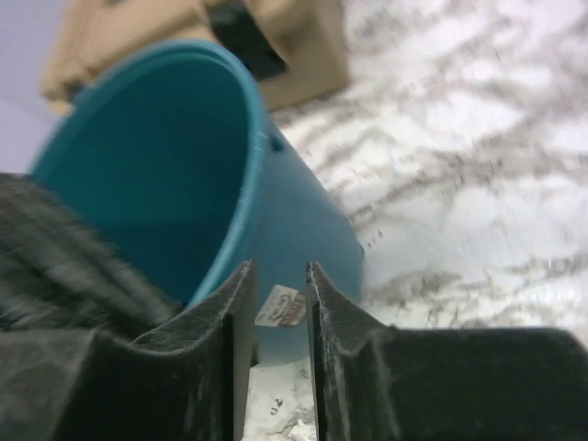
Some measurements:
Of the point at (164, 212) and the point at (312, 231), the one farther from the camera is the point at (164, 212).
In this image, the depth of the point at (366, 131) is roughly 49.1 centimeters.
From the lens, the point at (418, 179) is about 43.2 centimeters away.
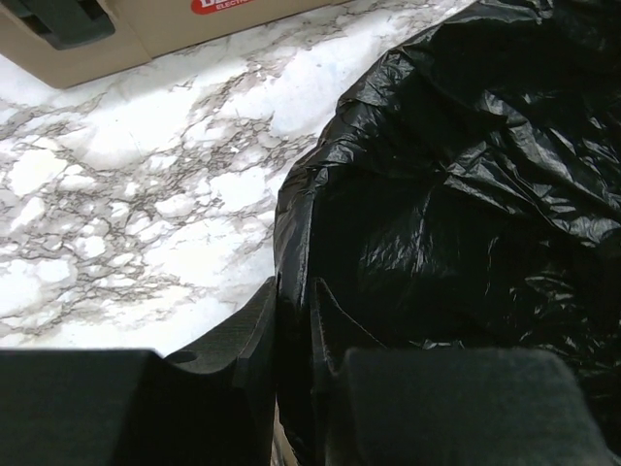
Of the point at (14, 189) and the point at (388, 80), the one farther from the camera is the point at (14, 189).
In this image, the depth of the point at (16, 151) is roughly 38.3 centimeters.
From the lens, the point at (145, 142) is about 39.2 centimeters away.
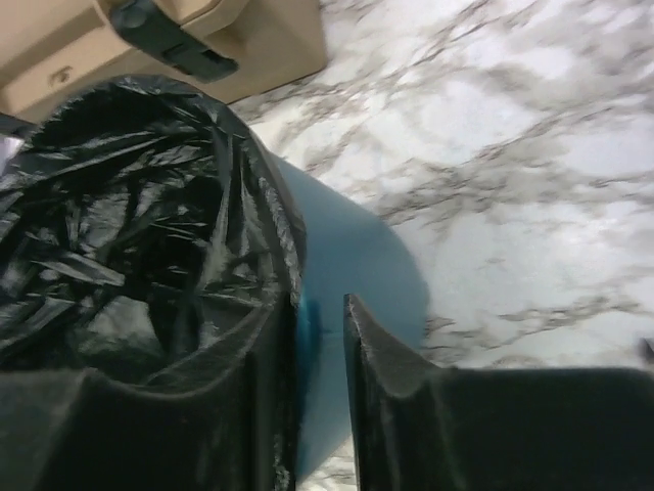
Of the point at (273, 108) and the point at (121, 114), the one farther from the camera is the point at (273, 108).
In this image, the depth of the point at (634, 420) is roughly 3.1 centimeters.
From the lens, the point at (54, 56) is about 38.3 centimeters away.
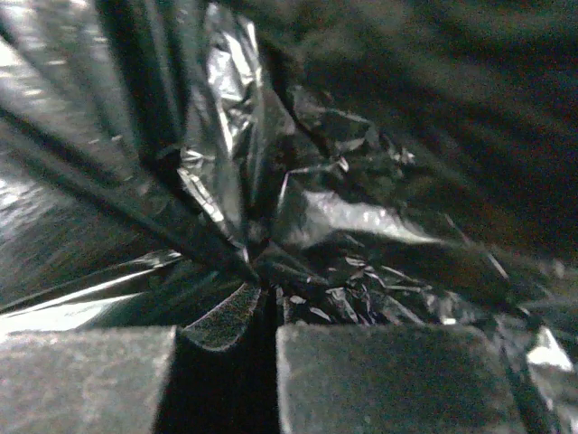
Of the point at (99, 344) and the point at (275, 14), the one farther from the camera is the point at (275, 14).
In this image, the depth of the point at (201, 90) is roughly 18.3 centimeters.
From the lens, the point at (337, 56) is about 18.9 centimeters away.
